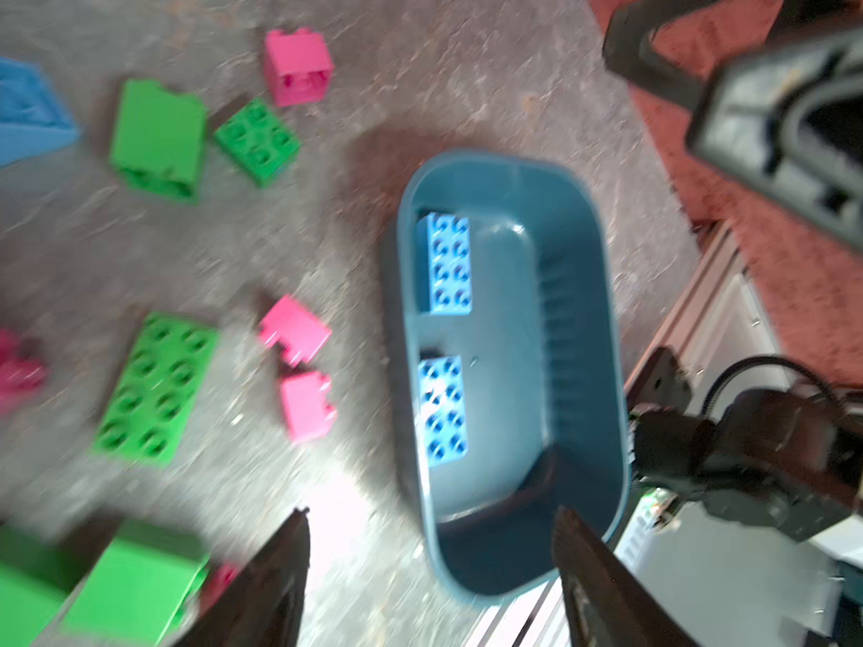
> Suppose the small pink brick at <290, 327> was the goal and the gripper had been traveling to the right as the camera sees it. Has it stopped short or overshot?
overshot
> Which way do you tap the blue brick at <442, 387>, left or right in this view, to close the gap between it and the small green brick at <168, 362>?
left
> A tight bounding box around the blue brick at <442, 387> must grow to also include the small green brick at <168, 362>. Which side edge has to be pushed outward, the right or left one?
left
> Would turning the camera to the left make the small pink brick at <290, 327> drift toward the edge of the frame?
no
